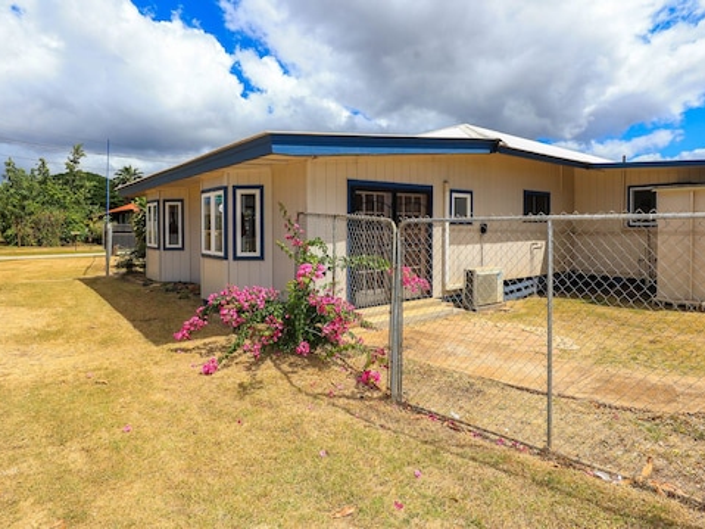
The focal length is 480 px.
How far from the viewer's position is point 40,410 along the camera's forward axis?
14.5 ft

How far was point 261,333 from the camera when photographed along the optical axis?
5.76 m

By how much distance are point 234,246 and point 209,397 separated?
4.12m

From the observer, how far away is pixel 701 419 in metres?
3.73

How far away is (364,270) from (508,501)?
5135 millimetres

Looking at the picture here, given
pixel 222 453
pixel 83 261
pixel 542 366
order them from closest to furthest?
pixel 222 453
pixel 542 366
pixel 83 261

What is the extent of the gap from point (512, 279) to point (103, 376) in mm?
7926

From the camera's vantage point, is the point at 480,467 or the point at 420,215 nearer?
the point at 480,467

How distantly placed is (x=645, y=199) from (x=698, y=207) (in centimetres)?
199

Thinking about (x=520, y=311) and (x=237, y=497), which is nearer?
(x=237, y=497)

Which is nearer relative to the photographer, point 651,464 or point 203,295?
point 651,464

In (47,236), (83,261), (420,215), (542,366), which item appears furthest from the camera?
(47,236)

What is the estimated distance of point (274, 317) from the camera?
5741 mm

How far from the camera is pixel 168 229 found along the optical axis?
42.8 feet

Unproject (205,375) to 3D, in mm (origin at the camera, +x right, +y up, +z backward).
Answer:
(-1563, -1179, -5290)

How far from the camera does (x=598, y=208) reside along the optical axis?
456 inches

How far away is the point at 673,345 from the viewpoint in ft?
20.0

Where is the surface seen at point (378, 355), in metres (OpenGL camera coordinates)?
(0.29, -0.99, -5.26)

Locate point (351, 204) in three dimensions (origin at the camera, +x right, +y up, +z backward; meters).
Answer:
(-0.01, 0.96, -7.72)

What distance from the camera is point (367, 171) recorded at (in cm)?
784

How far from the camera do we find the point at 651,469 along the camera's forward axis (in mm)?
3037

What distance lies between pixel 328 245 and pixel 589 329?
4.18m

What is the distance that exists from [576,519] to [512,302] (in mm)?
7552
